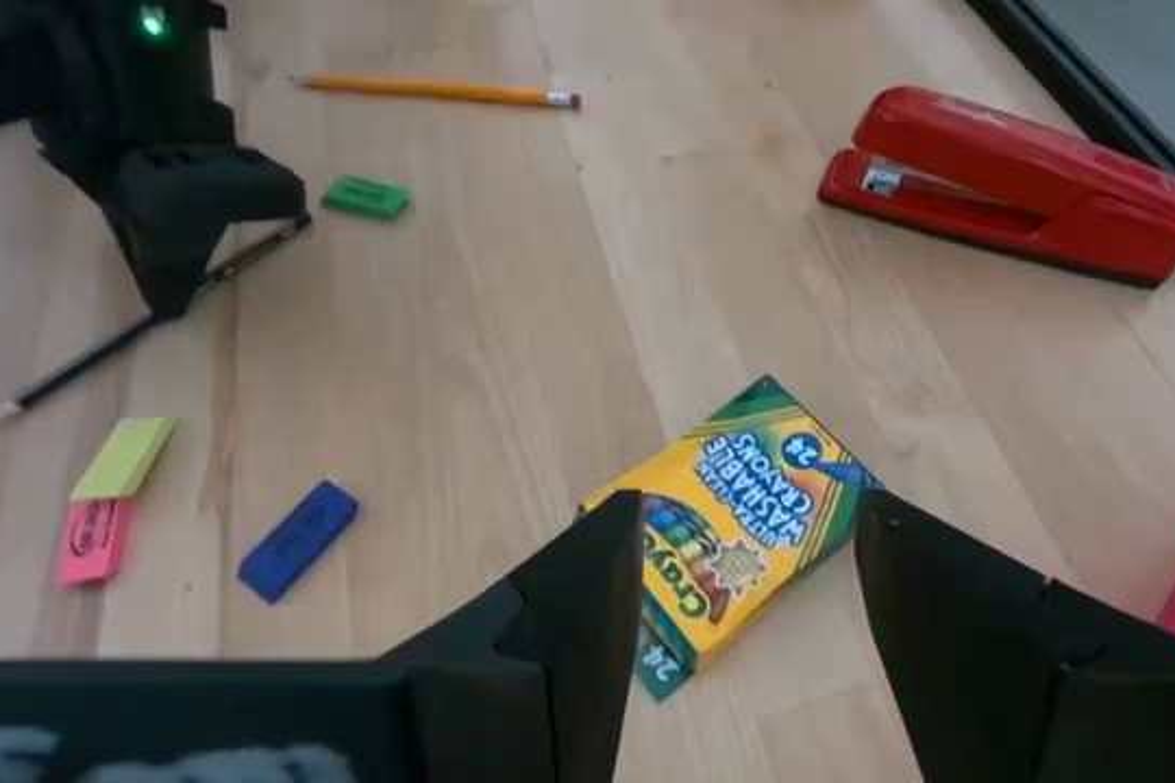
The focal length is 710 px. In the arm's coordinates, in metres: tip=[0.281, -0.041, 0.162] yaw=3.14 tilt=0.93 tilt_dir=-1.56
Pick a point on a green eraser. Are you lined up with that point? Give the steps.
Green eraser: pixel (360, 196)
Spot straight below the gripper: (724, 706)
Error right in the picture ≈ -0.194 m
Error up in the picture ≈ 0.262 m
Picture right, in the arm's axes = (cos(yaw), sin(yaw)) = (cos(3.14), sin(3.14)) = (-1.000, 0.002)
Picture up, in the arm's axes = (-sin(yaw), cos(yaw)) = (-0.002, -1.000)
Move = error right * picture right + error up * picture up = -0.194 * (-1.000, 0.002) + 0.262 * (-0.002, -1.000) = (0.193, -0.262) m
New position = tip + move = (0.281, -0.041) + (0.193, -0.262) = (0.474, -0.303) m
Distance to move = sqrt(0.193^2 + (-0.262)^2) = 0.325 m
Lined up (within 0.02 m)? 0.325 >= 0.02, so no
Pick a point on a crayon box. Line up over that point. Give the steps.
Crayon box: pixel (751, 488)
Spot straight below the gripper: (724, 706)
Error right in the picture ≈ 0.013 m
Error up in the picture ≈ 0.076 m
Picture right, in the arm's axes = (cos(yaw), sin(yaw)) = (cos(3.14), sin(3.14)) = (-1.000, 0.002)
Picture up, in the arm's axes = (-sin(yaw), cos(yaw)) = (-0.002, -1.000)
Move = error right * picture right + error up * picture up = 0.013 * (-1.000, 0.002) + 0.076 * (-0.002, -1.000) = (-0.013, -0.076) m
New position = tip + move = (0.281, -0.041) + (-0.013, -0.076) = (0.268, -0.117) m
Distance to move = sqrt((-0.013)^2 + (-0.076)^2) = 0.077 m
Lined up to begin with (within 0.02 m)? 0.077 >= 0.02, so no
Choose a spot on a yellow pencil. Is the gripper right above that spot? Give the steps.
Yellow pencil: pixel (451, 90)
Spot straight below the gripper: (724, 706)
Error right in the picture ≈ -0.161 m
Error up in the picture ≈ 0.358 m
Picture right, in the arm's axes = (cos(yaw), sin(yaw)) = (cos(3.14), sin(3.14)) = (-1.000, 0.002)
Picture up, in the arm's axes = (-sin(yaw), cos(yaw)) = (-0.002, -1.000)
Move = error right * picture right + error up * picture up = -0.161 * (-1.000, 0.002) + 0.358 * (-0.002, -1.000) = (0.160, -0.358) m
New position = tip + move = (0.281, -0.041) + (0.160, -0.358) = (0.441, -0.399) m
Distance to move = sqrt(0.160^2 + (-0.358)^2) = 0.392 m
Lined up (within 0.02 m)? 0.392 >= 0.02, so no
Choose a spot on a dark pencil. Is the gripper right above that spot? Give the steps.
Dark pencil: pixel (273, 240)
Spot straight below the gripper: (724, 706)
Error right in the picture ≈ -0.237 m
Error up in the picture ≈ 0.234 m
Picture right, in the arm's axes = (cos(yaw), sin(yaw)) = (cos(3.14), sin(3.14)) = (-1.000, 0.002)
Picture up, in the arm's axes = (-sin(yaw), cos(yaw)) = (-0.002, -1.000)
Move = error right * picture right + error up * picture up = -0.237 * (-1.000, 0.002) + 0.234 * (-0.002, -1.000) = (0.237, -0.234) m
New position = tip + move = (0.281, -0.041) + (0.237, -0.234) = (0.518, -0.275) m
Distance to move = sqrt(0.237^2 + (-0.234)^2) = 0.333 m
Lined up (within 0.02 m)? 0.333 >= 0.02, so no
